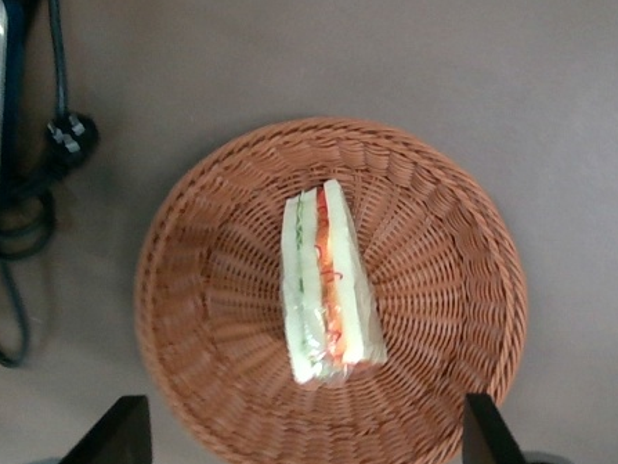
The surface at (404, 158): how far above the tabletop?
2.0 inches
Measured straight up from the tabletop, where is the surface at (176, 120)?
0.0 inches
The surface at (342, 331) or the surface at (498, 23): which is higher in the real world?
The surface at (342, 331)
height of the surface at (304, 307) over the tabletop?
4.1 inches
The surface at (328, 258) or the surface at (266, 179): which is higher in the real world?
The surface at (328, 258)
